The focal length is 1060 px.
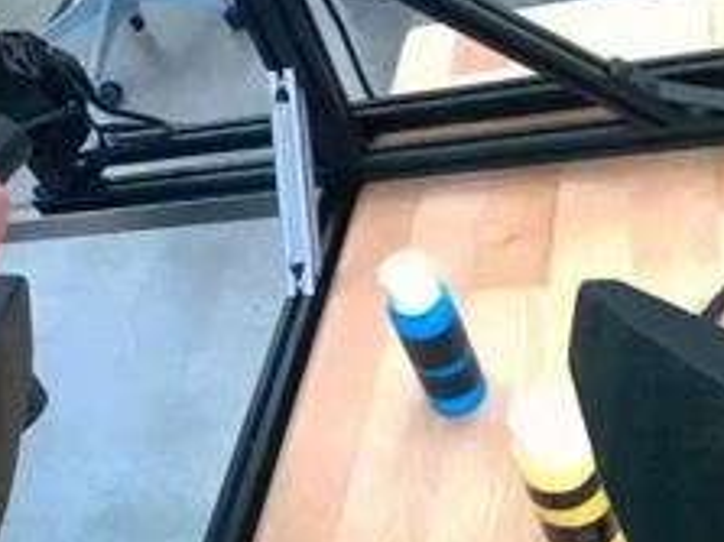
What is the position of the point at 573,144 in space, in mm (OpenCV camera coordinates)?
(135, -84, 708)

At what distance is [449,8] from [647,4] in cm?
22.2

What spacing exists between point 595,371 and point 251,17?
1.974 feet

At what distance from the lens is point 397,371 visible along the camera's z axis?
0.64 meters

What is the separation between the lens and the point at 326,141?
742mm

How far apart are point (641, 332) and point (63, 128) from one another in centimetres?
78.0

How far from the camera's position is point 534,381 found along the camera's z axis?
604 mm

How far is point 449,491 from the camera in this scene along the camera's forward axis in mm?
573

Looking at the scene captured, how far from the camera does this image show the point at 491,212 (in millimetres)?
706

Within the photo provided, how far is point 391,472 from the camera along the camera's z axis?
1.942 ft

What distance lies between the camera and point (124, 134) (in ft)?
2.83

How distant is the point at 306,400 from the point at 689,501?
0.56 meters

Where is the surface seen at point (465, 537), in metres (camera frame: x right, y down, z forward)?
(0.048, 0.130, 0.553)

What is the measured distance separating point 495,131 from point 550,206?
78 millimetres

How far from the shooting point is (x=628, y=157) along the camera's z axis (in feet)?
2.30

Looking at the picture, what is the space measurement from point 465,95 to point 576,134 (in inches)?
3.79

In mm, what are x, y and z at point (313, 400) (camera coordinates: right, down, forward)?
(-32, 76, 645)

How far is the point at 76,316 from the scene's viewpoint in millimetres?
2107
